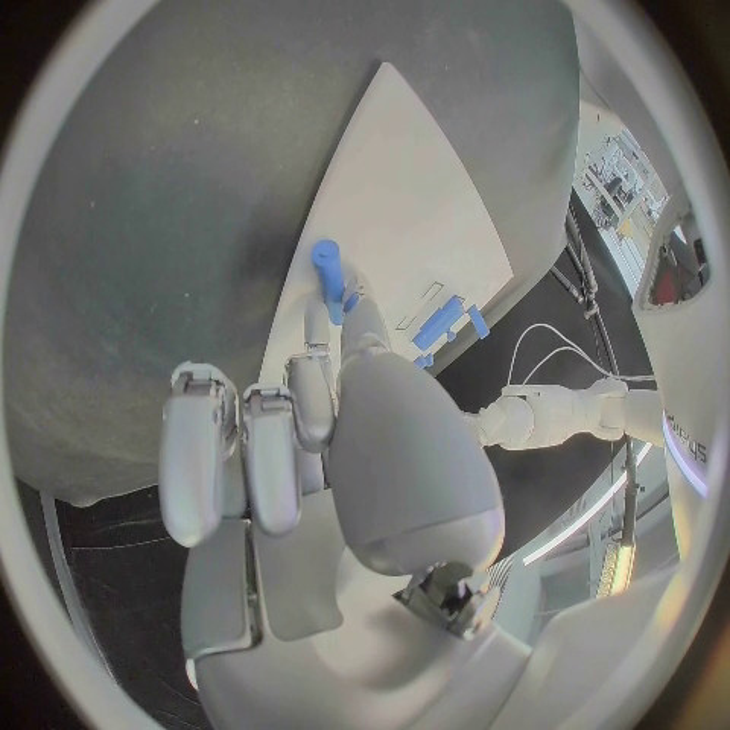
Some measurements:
Does the spot at pixel (508, 551) appear deeper in the image than the small stiff blue plastic peg located at (327, 269)? True or false?
=> True
Does the spot at pixel (251, 377) appear deeper in the image than the spot at pixel (393, 177)? True or false?
=> True
Does the spot at pixel (522, 234) appear deeper in the image than the spot at pixel (501, 201)? True or false?
=> True
Does the spot at pixel (488, 289) appear deeper in the image than the spot at pixel (385, 309)? True or false?
=> True
